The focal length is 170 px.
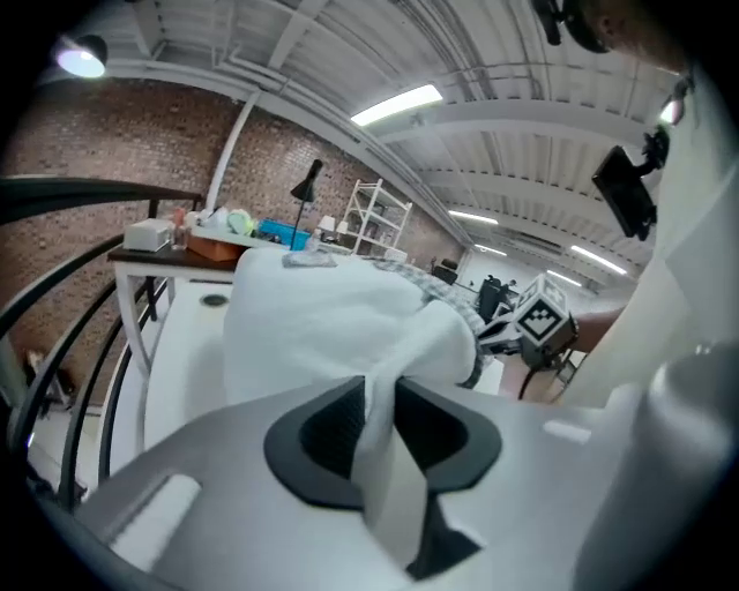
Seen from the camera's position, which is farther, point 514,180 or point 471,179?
point 471,179

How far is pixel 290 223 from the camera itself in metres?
2.566

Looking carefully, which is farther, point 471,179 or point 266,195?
point 471,179

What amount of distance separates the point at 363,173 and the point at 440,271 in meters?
2.498

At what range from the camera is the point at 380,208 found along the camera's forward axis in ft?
11.691

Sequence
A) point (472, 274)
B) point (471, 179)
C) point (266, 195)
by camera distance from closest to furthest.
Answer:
1. point (266, 195)
2. point (471, 179)
3. point (472, 274)

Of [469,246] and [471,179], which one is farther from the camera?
[469,246]

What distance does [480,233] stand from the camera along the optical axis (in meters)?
4.884

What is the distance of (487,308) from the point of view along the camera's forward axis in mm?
2381

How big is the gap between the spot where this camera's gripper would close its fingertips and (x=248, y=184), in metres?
2.990

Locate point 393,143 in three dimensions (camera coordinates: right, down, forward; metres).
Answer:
(0.351, -2.796, 2.709)

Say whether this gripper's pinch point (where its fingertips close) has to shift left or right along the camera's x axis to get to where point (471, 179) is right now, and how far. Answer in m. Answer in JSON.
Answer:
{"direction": "right", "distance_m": 1.874}

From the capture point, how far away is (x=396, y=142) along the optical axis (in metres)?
2.669

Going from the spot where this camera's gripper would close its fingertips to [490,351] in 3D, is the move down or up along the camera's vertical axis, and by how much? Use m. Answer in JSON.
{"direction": "down", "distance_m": 0.059}

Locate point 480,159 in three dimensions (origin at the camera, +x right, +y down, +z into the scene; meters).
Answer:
(1.794, -2.228, 2.262)

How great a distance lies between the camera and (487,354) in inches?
11.53

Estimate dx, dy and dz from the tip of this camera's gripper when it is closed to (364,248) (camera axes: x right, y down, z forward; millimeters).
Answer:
(-228, -979, 3589)

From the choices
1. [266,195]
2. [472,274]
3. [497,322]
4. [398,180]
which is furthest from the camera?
[472,274]

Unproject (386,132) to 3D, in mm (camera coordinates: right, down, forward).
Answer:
(181, -2485, 2156)

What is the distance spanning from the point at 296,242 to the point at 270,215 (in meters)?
1.916

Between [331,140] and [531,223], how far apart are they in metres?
4.591

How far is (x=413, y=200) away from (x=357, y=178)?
1692 mm

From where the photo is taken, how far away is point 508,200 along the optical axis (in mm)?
2976

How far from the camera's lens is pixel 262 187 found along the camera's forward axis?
2.067m

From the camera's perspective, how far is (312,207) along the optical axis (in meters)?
2.684

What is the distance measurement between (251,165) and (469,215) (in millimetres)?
4335

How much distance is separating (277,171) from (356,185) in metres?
1.373
